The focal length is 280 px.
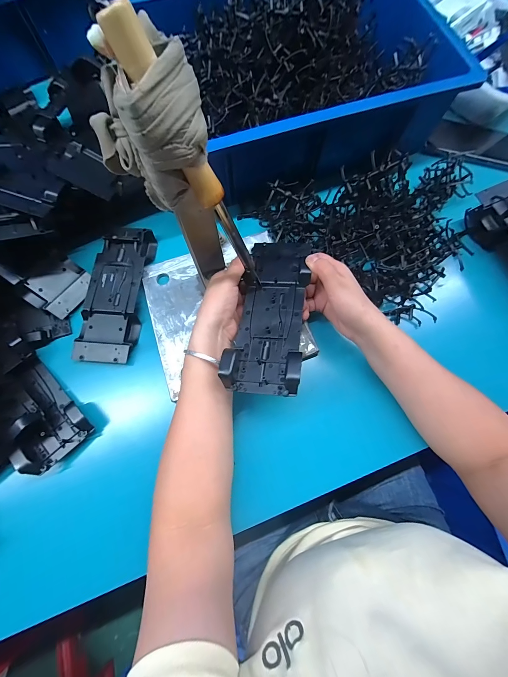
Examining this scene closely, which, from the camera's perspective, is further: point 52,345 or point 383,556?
point 52,345

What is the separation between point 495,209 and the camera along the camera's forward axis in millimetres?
369

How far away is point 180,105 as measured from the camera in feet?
0.556

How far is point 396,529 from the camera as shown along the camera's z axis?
0.257 metres

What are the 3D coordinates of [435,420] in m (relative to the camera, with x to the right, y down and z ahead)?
(0.192, 0.087, 0.299)

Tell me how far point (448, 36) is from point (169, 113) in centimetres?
42.6

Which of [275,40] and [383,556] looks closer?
[383,556]

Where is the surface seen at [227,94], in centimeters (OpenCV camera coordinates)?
(-3.5, -32.6, 37.8)

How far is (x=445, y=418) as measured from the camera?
0.292m

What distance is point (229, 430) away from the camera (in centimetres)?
30.2

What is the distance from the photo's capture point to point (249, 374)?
285mm

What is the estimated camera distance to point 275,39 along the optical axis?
0.365 meters

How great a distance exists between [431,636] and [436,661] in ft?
0.035

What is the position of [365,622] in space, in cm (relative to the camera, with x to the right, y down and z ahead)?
(7.3, 18.5, 18.4)

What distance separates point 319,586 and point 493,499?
0.190m

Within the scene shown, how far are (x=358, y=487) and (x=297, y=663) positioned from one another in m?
0.368

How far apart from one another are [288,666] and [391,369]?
0.254 meters

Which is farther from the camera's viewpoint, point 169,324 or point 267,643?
point 169,324

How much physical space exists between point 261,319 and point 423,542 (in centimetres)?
24.1

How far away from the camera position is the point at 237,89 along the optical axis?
0.383m

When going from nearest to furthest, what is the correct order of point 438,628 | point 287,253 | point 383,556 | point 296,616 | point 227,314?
point 438,628
point 296,616
point 383,556
point 227,314
point 287,253

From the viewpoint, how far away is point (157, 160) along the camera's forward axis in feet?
0.607

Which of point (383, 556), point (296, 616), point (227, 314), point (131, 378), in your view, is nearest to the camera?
point (296, 616)
